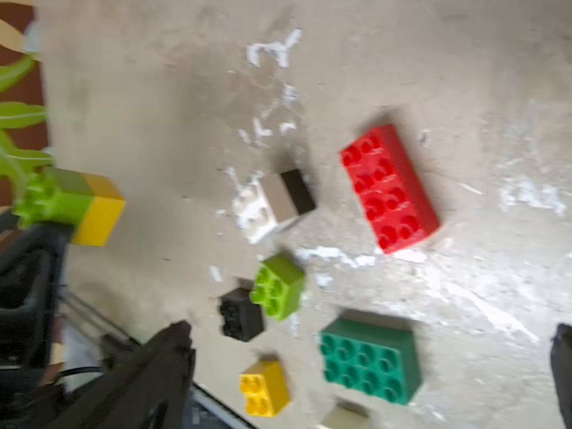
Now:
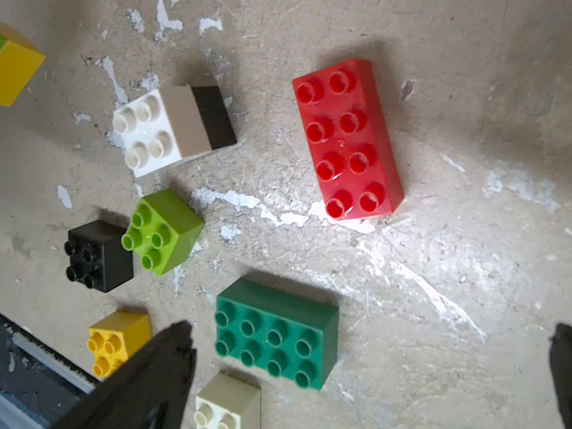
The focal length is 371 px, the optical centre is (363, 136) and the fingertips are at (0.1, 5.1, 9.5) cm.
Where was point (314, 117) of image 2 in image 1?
[357, 175]
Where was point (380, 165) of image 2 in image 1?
[409, 201]
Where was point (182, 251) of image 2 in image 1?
[293, 300]
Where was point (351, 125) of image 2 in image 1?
[381, 175]
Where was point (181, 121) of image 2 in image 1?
[274, 198]
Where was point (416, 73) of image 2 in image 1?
[427, 125]
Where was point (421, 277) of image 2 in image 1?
[472, 293]
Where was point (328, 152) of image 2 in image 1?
[370, 199]
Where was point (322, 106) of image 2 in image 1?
[362, 166]
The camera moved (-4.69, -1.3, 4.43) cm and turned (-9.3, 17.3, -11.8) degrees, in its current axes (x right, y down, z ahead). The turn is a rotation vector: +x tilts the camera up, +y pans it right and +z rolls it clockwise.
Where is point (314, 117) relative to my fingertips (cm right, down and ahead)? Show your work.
Match in image 1: (357, 175)
Lens distortion: small
Without the rotation = (357, 175) rotated by (9.3, -17.3, 11.8) degrees = (240, 101)
Disparity in x = 240 - 314 = -74 px
Pixels from centre = 240 - 363 = -123 px
Depth = (focal length · move right - pixels from centre · move ahead) / disparity = (371 · (-4.69) - (-123) · 4.43) / (-74) = (-1739.99 - (-544.89)) / (-74) = -1195.1 / (-74) = 16.1 cm
Right of the camera = (x - centre x) · depth / focal length = (314 - 363) · 16.1 / 371 = -2.1 cm
Down from the camera = (y - centre y) · depth / focal length = (117 - 136) · 16.1 / 371 = -0.8 cm
From the fingertips = (right, down, depth) - fingertips = (-2.1, -0.8, 16.1) - (0.1, 5.1, 9.5) = (-2.2, -5.9, 6.6) cm
Would the fingertips close on that exact spot? no
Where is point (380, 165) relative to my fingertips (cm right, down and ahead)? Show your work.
Match in image 1: (409, 201)
Lens distortion: small
Without the rotation = (409, 201) rotated by (9.3, -17.3, 11.8) degrees = (289, 137)
Disparity in x = 289 - 380 = -91 px
Pixels from centre = 289 - 363 = -74 px
Depth = (focal length · move right - pixels from centre · move ahead) / disparity = (371 · (-4.69) - (-74) · 4.43) / (-91) = (-1739.99 - (-327.82)) / (-91) = -1412.17 / (-91) = 15.5 cm
Right of the camera = (x - centre x) · depth / focal length = (380 - 363) · 15.5 / 371 = 0.7 cm
Down from the camera = (y - centre y) · depth / focal length = (165 - 136) · 15.5 / 371 = 1.2 cm
From the fingertips = (right, down, depth) - fingertips = (0.7, 1.2, 15.5) - (0.1, 5.1, 9.5) = (0.6, -3.9, 6.0) cm
Would the fingertips close on that exact spot? no
